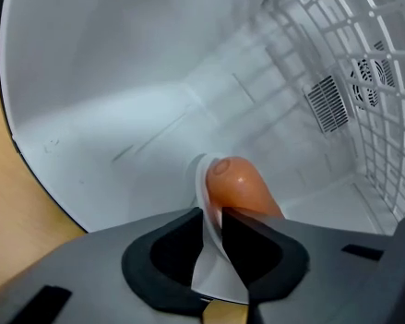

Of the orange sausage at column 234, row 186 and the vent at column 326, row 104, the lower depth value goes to the orange sausage.
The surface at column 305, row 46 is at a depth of 117 mm.
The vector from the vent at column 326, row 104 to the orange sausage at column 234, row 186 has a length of 199 mm.
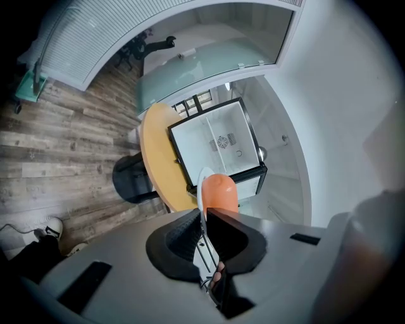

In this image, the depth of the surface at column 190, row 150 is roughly 719 mm.
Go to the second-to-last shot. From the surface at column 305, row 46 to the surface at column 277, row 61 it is 47 mm.
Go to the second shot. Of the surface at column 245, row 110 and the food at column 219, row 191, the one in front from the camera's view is the food at column 219, row 191.
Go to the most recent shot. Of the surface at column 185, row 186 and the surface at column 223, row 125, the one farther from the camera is the surface at column 223, row 125.
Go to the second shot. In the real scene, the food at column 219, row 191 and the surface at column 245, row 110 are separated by 510 mm, point to point.
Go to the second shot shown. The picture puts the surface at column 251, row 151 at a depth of 539 mm.
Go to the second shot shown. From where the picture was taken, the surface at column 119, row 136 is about 891 mm away.
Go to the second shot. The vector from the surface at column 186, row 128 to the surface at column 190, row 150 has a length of 175 mm.
